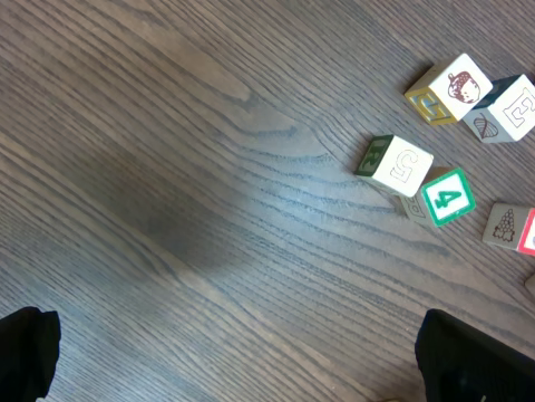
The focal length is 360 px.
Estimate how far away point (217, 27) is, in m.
0.240
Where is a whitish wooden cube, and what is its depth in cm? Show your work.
Location: (395, 165)
Endpoints: (366, 150), (423, 179)
Span in the image = √((423 − 366)² + (179 − 150)²) = 64 px
True span ≈ 4.0 cm
Distance = focal length × true span ÷ span in the image = 360 × 4.0 ÷ 64 = 22.5 cm
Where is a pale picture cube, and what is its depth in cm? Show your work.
Location: (454, 84)
Endpoints: (430, 70), (467, 111)
Span in the image = √((467 − 430)² + (111 − 70)²) = 55 px
True span ≈ 3.5 cm
Distance = focal length × true span ÷ span in the image = 360 × 3.5 ÷ 55 = 22.9 cm
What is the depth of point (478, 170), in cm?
26.1
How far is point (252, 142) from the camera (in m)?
0.250
